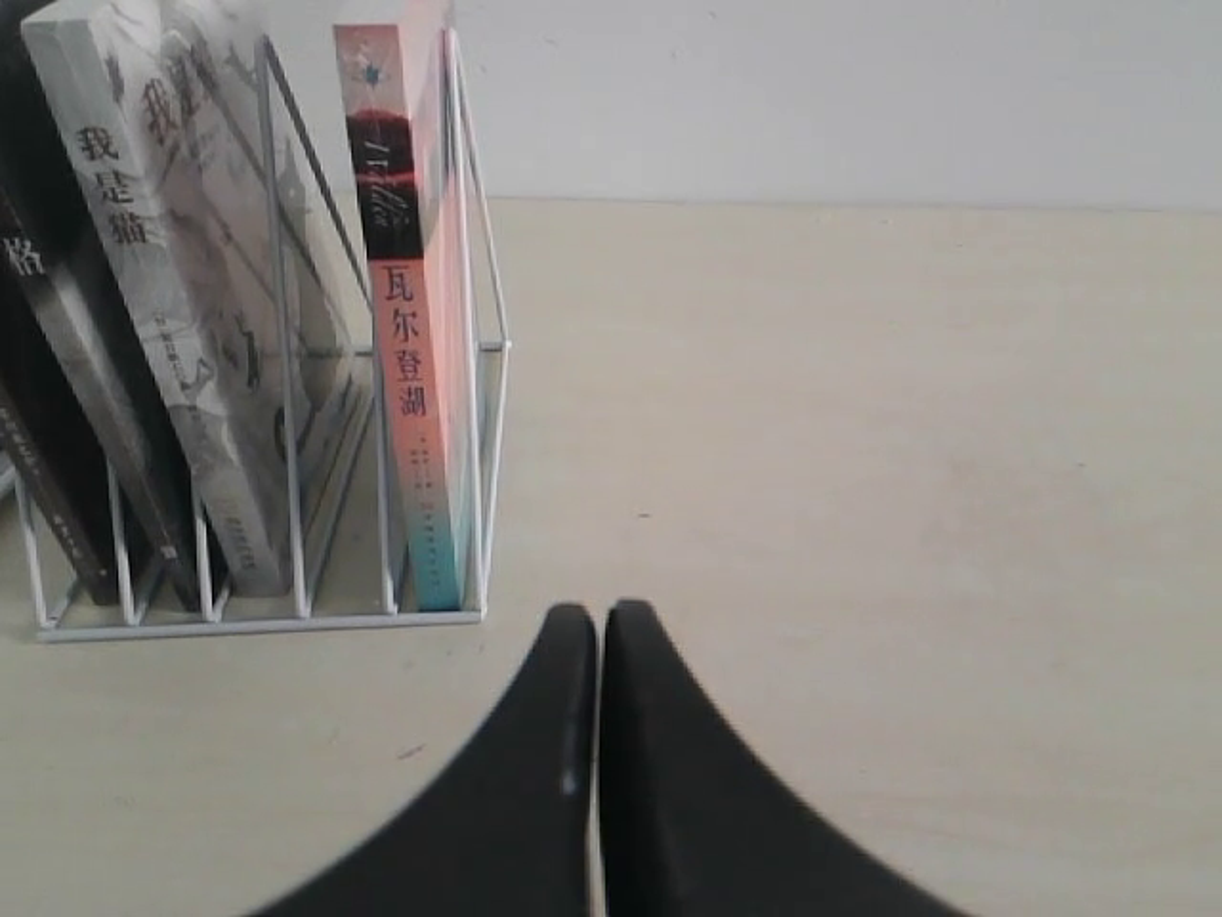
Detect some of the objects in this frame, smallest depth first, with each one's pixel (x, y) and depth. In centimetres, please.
- red book: [392, 54], 23.5 cm
- gray book: [153, 104], 27.2 cm
- black book: [56, 260], 27.8 cm
- black book: [44, 430], 31.4 cm
- white wire book rack: [350, 564], 38.0 cm

